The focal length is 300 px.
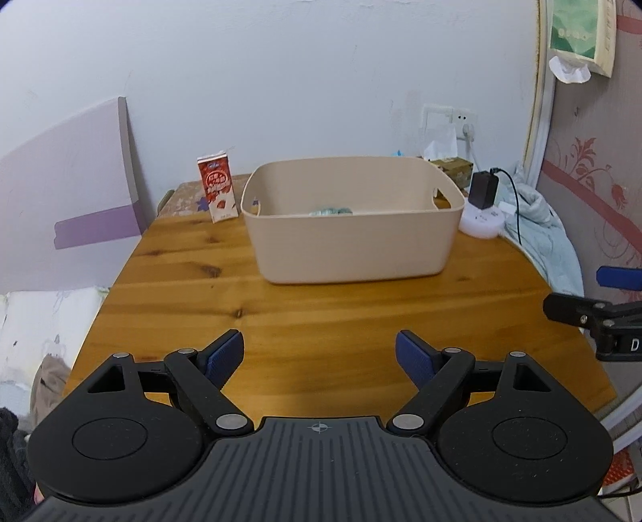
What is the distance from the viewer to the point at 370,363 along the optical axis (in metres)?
0.314

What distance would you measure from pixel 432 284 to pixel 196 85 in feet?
2.242

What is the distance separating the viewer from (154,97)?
588 mm

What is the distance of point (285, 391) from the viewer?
0.952 ft

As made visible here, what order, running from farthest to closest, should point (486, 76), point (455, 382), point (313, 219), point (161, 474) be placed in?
point (486, 76) > point (313, 219) > point (455, 382) > point (161, 474)

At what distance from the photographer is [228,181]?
0.528 m

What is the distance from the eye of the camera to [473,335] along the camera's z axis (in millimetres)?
330

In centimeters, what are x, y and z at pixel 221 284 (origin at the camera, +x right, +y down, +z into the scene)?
(-14.5, 2.9, 42.3)

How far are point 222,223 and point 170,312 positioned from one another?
0.233 metres

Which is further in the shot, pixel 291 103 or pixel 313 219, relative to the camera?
pixel 291 103

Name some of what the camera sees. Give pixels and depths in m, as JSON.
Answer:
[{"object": "knotty pine table", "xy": [321, 313], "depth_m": 0.375}, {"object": "upright red carton", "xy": [217, 189], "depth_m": 0.527}, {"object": "smooth beige plastic bin", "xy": [353, 237], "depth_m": 0.349}]

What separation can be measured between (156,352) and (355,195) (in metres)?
0.409

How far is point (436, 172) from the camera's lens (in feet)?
1.462

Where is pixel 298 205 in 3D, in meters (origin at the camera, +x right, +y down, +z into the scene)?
(-0.040, -0.106, 0.532)

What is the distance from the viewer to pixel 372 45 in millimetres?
572

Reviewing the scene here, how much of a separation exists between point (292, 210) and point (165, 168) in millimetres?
448

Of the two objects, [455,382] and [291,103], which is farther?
[291,103]

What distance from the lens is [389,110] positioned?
0.680m
